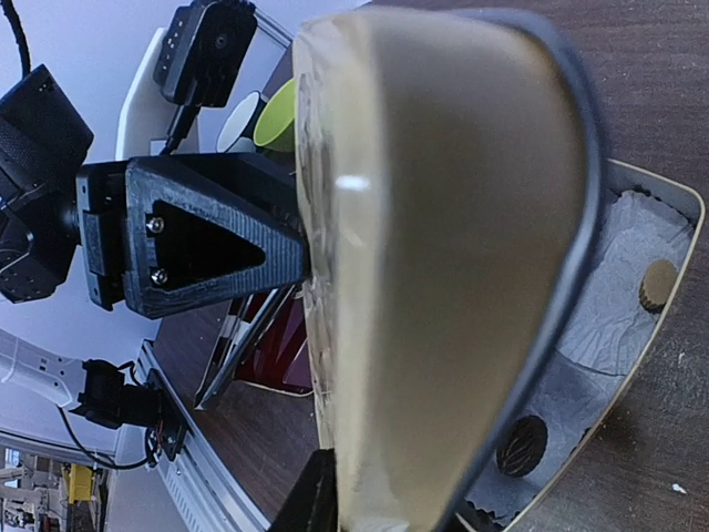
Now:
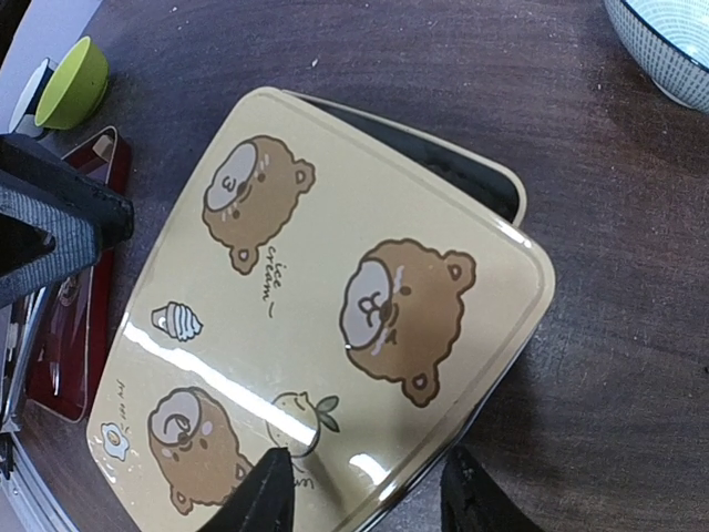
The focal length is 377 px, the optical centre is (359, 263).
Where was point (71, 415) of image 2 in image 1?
[296, 390]
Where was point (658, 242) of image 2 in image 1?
out of view
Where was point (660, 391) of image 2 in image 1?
out of view
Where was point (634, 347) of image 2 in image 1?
out of view
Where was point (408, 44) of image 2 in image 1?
[612, 92]
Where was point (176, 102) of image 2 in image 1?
hidden
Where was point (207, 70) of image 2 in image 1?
hidden
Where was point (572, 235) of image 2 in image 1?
out of view
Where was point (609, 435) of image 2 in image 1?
out of view
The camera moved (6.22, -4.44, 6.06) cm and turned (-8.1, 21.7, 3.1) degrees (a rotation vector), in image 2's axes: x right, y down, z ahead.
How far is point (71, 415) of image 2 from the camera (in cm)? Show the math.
Same point in image 1: (296, 390)
Lens distortion: too large to triangulate
Depth by eye ≈ 21.4 cm
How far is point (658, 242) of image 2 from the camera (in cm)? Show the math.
Same point in image 1: out of view, so can't triangulate
Depth by eye ≈ 12.0 cm
